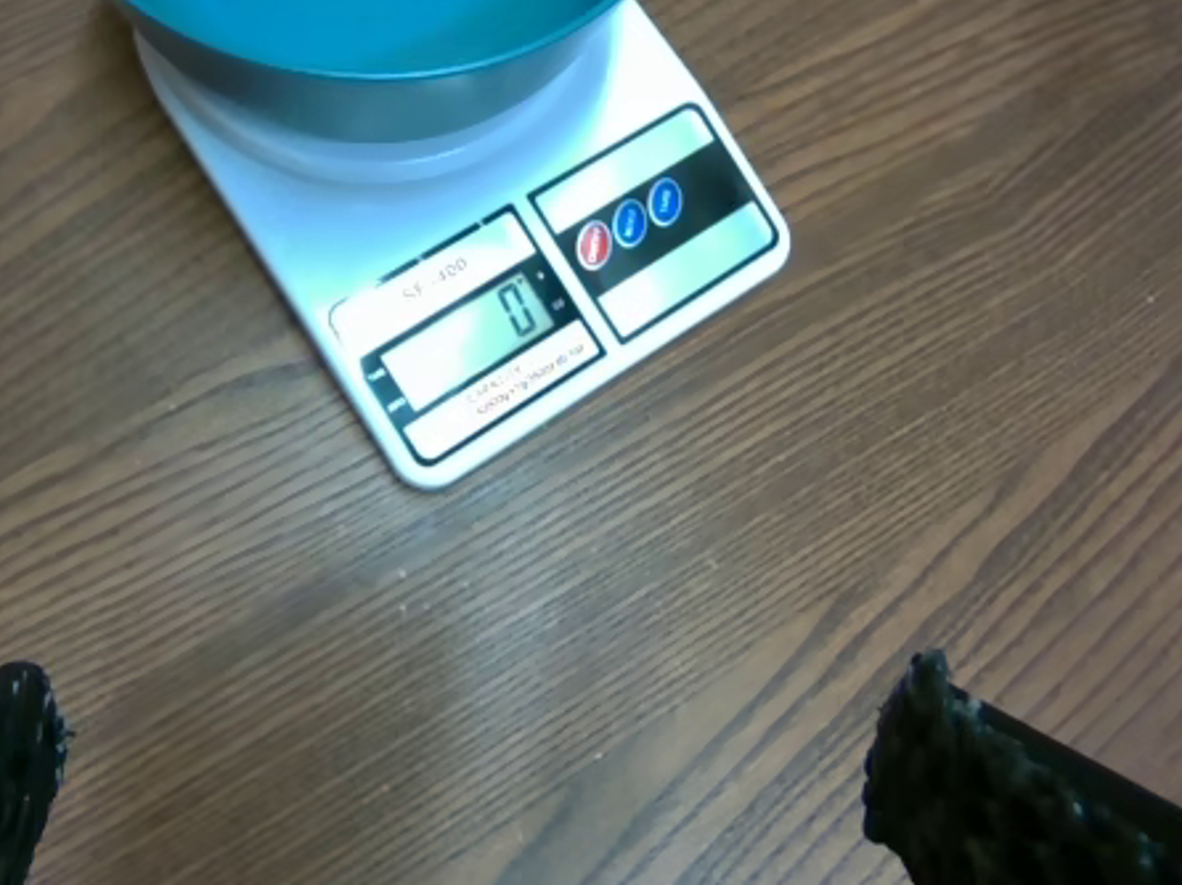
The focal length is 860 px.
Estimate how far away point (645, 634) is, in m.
0.27
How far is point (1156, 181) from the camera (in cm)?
32.1
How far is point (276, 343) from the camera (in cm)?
27.2
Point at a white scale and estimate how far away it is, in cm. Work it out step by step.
Location: (494, 258)
Endpoints: (275, 277), (658, 35)
Span in pixels = sqrt((658 - 275)**2 + (277 - 35)**2) = 453 px
True span ~ 14.9 cm
Distance = focal length * true span / span in pixels = 860 * 14.9 / 453 = 28.3 cm
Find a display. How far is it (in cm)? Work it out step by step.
Location: (499, 319)
Endpoints: (399, 383), (539, 297)
Span in pixels = sqrt((539 - 399)**2 + (383 - 297)**2) = 164 px
True span ~ 5.1 cm
Distance = focal length * true span / span in pixels = 860 * 5.1 / 164 = 26.7 cm
